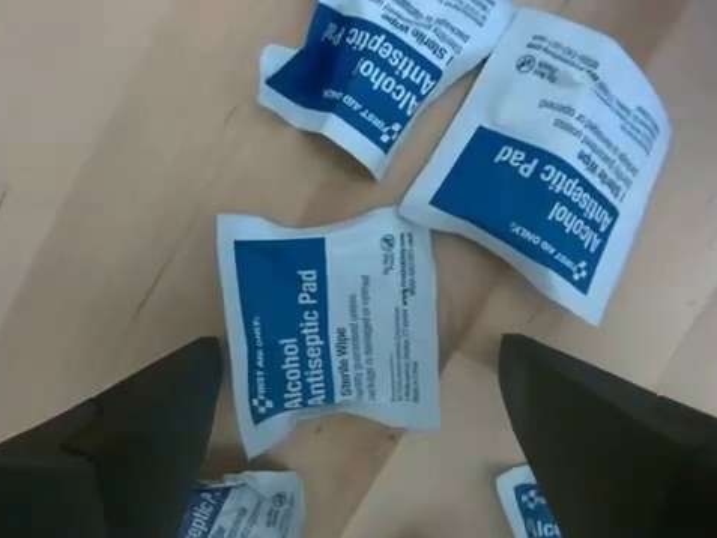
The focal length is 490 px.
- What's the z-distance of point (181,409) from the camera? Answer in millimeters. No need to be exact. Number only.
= 79
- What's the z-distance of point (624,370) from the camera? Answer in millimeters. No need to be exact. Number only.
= 119
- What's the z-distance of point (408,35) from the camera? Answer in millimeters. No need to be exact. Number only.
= 99
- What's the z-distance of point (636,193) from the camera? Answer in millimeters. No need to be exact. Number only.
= 110
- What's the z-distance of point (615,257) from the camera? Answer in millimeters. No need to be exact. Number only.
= 109
